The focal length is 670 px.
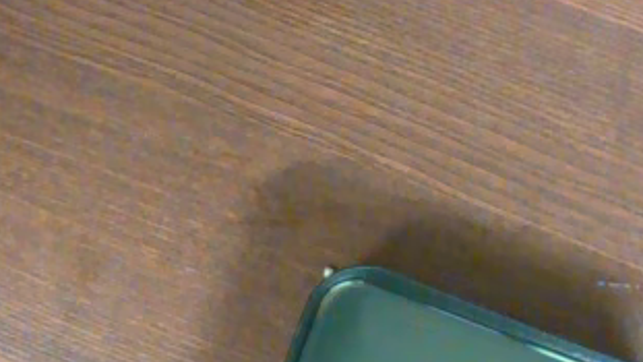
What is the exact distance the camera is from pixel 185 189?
31.3cm

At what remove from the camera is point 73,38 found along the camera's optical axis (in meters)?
0.318

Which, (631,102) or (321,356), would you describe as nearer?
(321,356)

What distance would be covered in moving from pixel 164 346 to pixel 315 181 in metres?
0.105

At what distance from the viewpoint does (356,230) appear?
0.316 meters

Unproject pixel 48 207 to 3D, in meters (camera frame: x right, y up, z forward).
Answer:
(-0.129, -0.013, 0.309)

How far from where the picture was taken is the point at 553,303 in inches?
12.50

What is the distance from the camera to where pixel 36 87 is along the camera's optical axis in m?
0.315

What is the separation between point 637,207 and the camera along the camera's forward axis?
325 mm

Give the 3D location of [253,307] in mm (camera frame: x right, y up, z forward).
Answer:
(-32, -59, 309)

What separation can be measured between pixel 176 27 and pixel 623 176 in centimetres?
22.2

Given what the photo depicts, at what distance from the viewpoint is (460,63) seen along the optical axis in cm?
32.8

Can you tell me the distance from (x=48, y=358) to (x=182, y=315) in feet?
0.219

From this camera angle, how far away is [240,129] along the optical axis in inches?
12.52

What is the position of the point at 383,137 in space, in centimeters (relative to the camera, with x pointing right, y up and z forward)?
(2.8, 2.0, 32.1)

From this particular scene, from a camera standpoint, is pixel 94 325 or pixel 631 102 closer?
pixel 94 325

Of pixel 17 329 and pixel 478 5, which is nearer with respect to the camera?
pixel 17 329

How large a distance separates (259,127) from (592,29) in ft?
0.539

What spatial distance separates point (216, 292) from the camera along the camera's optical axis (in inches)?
12.15

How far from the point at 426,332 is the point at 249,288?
84 millimetres

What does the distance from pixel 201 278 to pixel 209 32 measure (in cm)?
11.6
